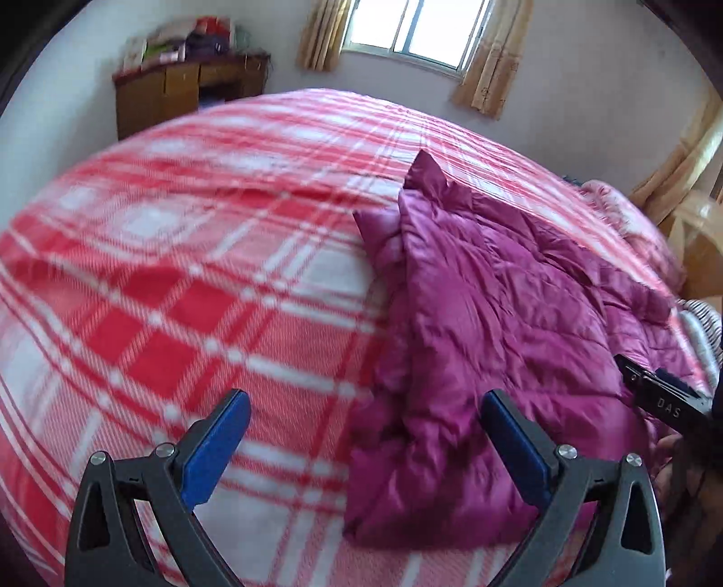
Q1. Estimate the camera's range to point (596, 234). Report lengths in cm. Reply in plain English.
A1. From where the picture was taken, point (596, 234) is about 50.1 cm away.

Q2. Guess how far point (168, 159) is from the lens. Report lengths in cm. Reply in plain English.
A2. The range from the camera to point (168, 159) is 24.4 cm.

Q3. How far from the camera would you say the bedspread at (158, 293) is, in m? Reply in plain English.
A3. The bedspread at (158, 293) is at a depth of 0.132 m.

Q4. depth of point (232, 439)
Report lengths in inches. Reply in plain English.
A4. The z-distance from the camera to point (232, 439) is 3.5 in.

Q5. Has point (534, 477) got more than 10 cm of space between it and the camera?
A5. No.

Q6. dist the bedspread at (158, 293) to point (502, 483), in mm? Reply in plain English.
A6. The straight-line distance between the bedspread at (158, 293) and point (502, 483) is 201 mm.

